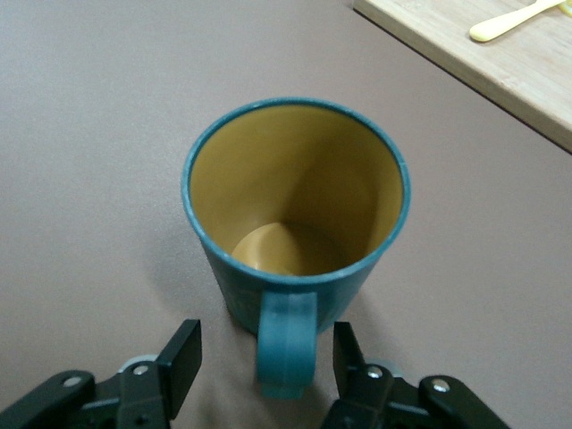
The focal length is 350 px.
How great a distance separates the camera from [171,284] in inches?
7.87

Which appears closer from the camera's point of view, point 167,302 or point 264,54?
point 167,302

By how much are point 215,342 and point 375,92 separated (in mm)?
239

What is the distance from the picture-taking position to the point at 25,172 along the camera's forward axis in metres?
0.238

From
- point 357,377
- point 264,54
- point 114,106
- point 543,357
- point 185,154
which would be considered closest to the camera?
point 357,377

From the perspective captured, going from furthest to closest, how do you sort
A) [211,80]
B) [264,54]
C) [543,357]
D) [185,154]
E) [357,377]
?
1. [264,54]
2. [211,80]
3. [185,154]
4. [543,357]
5. [357,377]

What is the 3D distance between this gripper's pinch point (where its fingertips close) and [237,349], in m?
0.026

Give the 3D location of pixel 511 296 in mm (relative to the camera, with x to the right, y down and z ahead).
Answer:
(133, 47, 205)

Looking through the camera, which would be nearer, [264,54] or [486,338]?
[486,338]

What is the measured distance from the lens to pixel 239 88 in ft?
0.965

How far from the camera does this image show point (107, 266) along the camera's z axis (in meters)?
0.204

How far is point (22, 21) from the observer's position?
0.334 metres

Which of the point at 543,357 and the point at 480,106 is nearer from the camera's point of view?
the point at 543,357

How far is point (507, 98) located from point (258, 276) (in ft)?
0.960

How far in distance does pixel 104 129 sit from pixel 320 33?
8.81 inches

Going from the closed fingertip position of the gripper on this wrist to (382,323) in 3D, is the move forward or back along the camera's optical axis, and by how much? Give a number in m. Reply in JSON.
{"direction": "forward", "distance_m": 0.029}

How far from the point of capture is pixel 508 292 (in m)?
0.206

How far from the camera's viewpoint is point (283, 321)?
10.6cm

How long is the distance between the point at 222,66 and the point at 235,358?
24.8 centimetres

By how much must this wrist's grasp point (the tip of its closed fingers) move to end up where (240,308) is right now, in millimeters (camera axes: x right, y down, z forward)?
(-11, -22, -11)

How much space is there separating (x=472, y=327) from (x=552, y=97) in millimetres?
215

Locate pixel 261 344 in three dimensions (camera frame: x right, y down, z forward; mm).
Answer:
(-8, 38, 104)

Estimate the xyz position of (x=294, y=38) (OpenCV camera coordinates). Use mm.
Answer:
(6, -176, 338)

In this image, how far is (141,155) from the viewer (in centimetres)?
25.1

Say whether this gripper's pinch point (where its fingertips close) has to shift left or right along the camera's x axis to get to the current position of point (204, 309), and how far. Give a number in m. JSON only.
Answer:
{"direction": "left", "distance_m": 0.037}

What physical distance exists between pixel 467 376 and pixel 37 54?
41.4cm

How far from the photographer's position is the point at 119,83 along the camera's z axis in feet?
0.957
